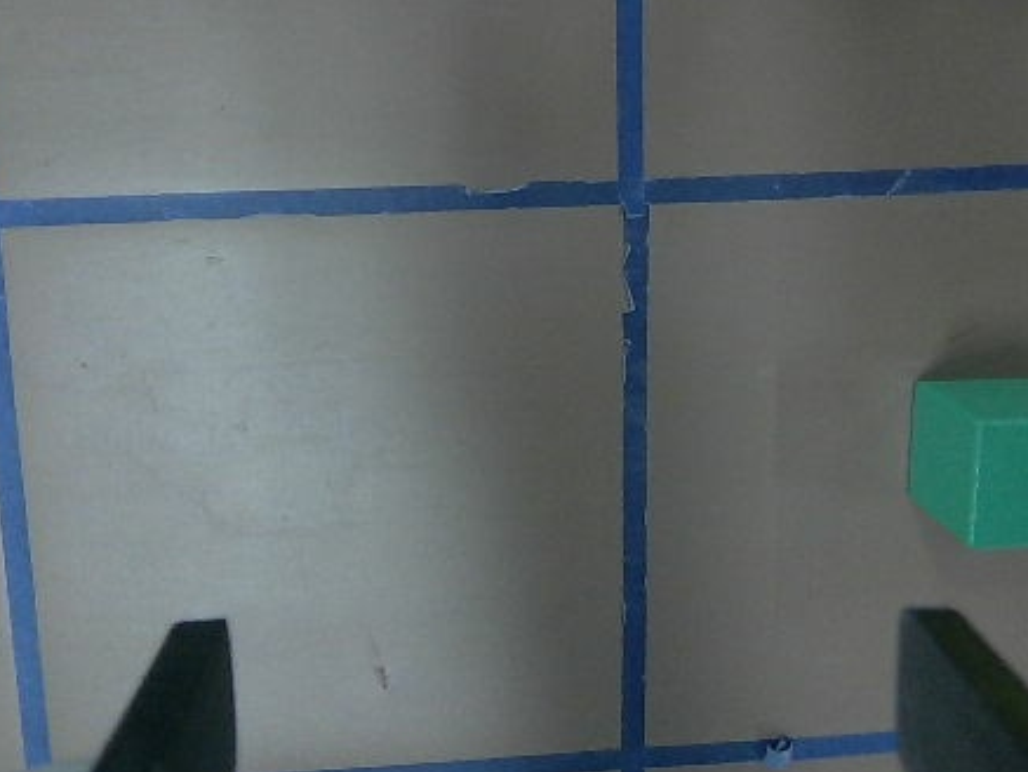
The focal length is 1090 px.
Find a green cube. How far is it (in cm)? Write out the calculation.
Pixel: (1005, 460)
Edge pixels: (1008, 380), (1008, 549)
Span in pixels = 549 − 380 = 169 px
Actual span ≈ 6.5 cm
Distance = focal length × actual span ÷ span in pixels = 1090 × 6.5 ÷ 169 = 41.9 cm
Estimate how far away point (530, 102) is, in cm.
40.6
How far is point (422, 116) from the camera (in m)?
0.404
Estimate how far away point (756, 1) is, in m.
0.405
